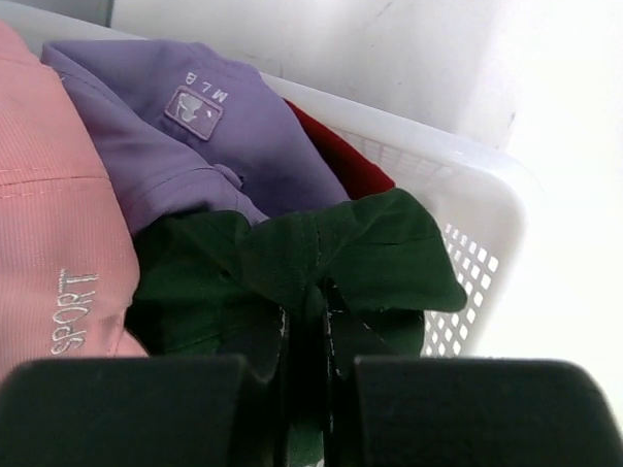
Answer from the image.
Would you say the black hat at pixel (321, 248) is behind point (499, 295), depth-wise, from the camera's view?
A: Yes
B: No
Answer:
B
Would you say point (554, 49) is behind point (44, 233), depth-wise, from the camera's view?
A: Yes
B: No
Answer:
A
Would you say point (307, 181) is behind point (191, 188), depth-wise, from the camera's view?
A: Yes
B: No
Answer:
A
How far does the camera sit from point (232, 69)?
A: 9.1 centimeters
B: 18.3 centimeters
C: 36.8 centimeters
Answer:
B
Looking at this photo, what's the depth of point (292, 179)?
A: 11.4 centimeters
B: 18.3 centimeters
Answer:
B
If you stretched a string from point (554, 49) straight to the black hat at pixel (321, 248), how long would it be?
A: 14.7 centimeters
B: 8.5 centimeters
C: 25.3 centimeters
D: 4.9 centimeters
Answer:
C
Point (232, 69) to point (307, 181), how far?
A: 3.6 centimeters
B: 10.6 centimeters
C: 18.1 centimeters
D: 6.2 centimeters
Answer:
D
